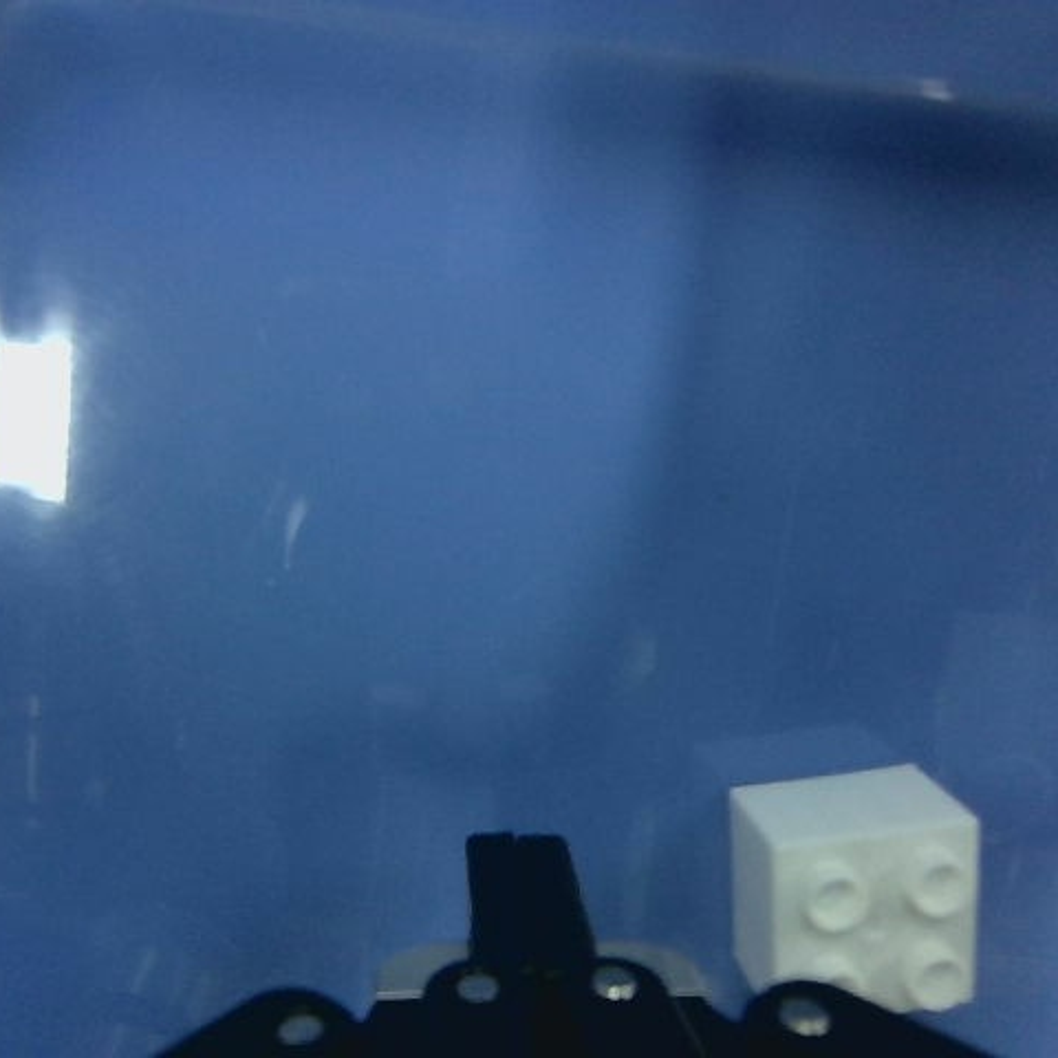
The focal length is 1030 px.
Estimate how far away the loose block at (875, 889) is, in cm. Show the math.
Physical span: about 3.8 cm
Edge pixels: (732, 889), (977, 889)
Span in pixels = 977 - 732 = 245 px
Depth = focal length * physical span / span in pixels = 1030 * 3.8 / 245 = 16.0 cm
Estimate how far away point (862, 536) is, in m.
0.171
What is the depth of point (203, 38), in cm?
14.0
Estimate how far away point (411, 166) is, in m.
0.148
